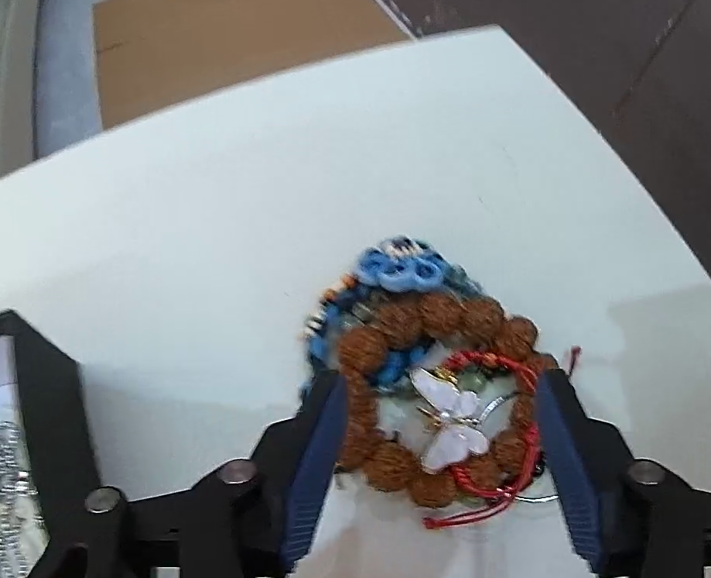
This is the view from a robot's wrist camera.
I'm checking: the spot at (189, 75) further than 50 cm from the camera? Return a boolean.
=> true
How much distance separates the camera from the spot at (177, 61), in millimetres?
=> The camera is 883 mm from the spot at (177, 61).
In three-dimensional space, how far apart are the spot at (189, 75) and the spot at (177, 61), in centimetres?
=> ~6.3 cm
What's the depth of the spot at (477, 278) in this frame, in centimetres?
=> Depth: 21.9 cm.
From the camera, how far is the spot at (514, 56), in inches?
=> Approximately 11.4 in.
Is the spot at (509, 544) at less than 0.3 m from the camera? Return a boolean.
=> true
